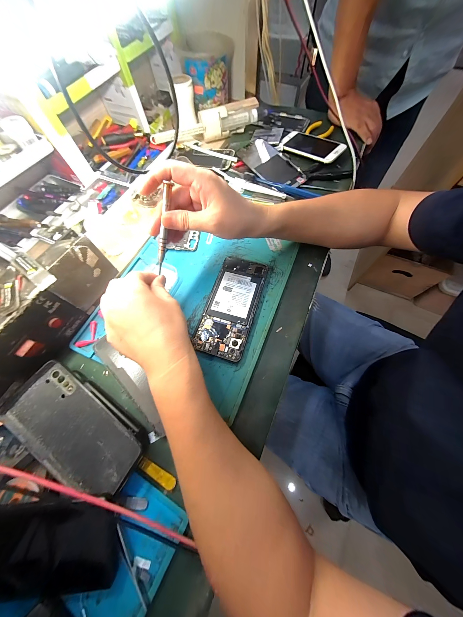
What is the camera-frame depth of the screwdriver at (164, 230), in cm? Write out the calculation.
Opposite edges: (168, 181), (160, 274)
Physical size across the line of sight ≈ 11.5 cm
Apparent size = √((168 − 160)² + (274 − 181)²) = 93 px
Focal length ≈ 200 px
Depth = focal length × physical size ÷ apparent size = 200 × 11.5 ÷ 93 = 24.7 cm
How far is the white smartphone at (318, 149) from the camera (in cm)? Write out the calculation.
Opposite edges: (283, 139), (340, 155)
Physical size across the line of sight ≈ 12.9 cm
Apparent size = √((340 − 283)² + (155 − 139)²) = 59 px
Depth = focal length × physical size ÷ apparent size = 200 × 12.9 ÷ 59 = 43.7 cm
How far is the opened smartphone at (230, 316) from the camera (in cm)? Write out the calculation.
Opposite edges: (245, 259), (214, 356)
Physical size across the line of sight ≈ 14.9 cm
Apparent size = √((245 − 214)² + (356 − 259)²) = 102 px
Depth = focal length × physical size ÷ apparent size = 200 × 14.9 ÷ 102 = 29.2 cm
